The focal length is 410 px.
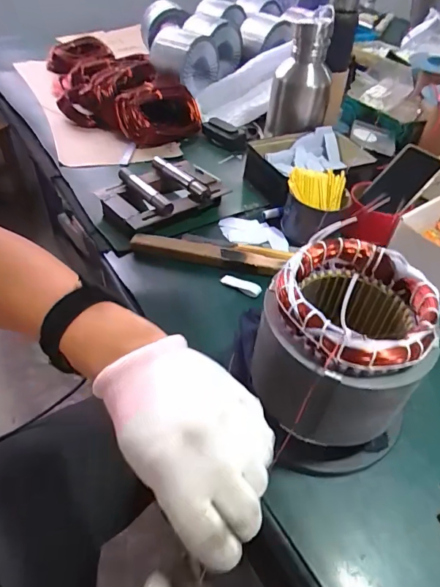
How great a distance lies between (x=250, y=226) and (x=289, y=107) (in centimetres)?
33.9

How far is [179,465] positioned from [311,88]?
80.7 centimetres

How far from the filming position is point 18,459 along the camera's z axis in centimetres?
54.0

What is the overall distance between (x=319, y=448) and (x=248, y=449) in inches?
8.41

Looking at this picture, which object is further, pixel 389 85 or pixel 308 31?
pixel 389 85

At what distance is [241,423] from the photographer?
245 mm

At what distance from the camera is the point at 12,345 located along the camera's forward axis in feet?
4.44

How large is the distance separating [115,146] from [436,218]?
0.65m

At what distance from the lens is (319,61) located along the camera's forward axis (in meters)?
0.82

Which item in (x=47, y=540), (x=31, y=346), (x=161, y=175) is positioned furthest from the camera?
(x=31, y=346)

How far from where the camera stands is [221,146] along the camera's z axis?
0.91m

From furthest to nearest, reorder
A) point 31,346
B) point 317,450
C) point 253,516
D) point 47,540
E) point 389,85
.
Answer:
point 31,346 > point 389,85 > point 47,540 > point 317,450 > point 253,516

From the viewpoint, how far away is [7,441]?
55.2cm

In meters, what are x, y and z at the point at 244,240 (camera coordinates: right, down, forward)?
(0.040, -0.088, 0.685)

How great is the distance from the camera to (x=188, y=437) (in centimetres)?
22.6

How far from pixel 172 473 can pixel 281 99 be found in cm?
83.2

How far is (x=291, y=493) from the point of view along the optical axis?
1.480ft

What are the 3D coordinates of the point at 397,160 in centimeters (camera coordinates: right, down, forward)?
(30.8, -23.0, 71.8)

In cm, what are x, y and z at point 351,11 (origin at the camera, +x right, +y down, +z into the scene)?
(26.5, -57.0, 83.9)

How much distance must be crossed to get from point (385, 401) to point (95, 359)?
0.27 meters

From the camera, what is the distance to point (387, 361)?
31.9 centimetres

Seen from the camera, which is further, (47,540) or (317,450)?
(47,540)
